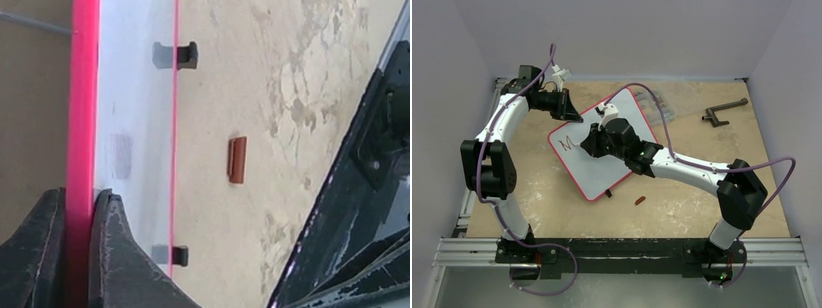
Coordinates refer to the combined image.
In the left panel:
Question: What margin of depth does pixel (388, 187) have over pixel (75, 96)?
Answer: About 22.9 in further away.

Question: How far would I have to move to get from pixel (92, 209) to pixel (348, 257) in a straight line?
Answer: roughly 21.6 in

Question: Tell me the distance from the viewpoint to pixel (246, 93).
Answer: It's about 19.7 in away.

